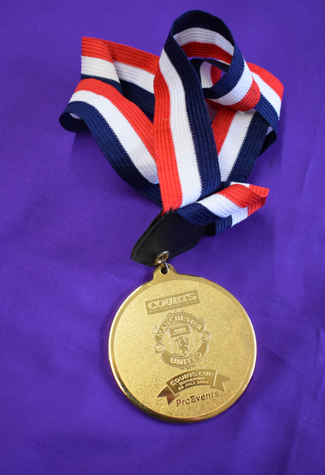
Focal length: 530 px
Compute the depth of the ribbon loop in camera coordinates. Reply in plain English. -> Roughly 24.4 cm from the viewpoint.
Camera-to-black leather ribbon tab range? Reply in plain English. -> 23.2 cm from the camera.
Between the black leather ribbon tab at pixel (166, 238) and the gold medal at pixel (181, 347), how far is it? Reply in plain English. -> Straight line: 4.7 cm.
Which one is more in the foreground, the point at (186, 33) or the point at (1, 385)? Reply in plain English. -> the point at (1, 385)
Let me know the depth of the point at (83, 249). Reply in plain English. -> Looks like 23.6 cm.
